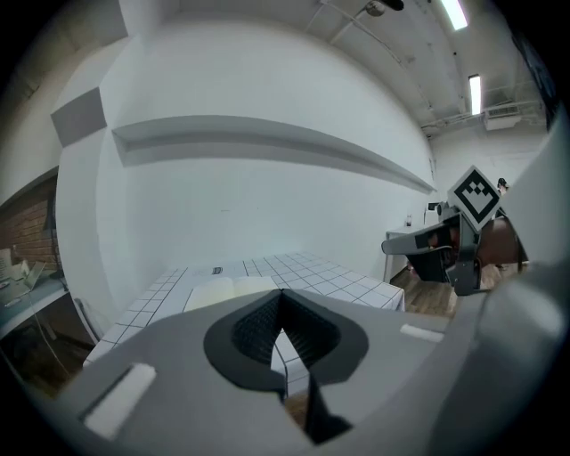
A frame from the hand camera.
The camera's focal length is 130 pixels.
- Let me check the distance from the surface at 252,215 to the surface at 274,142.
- roughly 18.4 in
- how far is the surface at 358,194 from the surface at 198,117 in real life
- roughly 47.4 in
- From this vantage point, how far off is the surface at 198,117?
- roughly 17.3 in
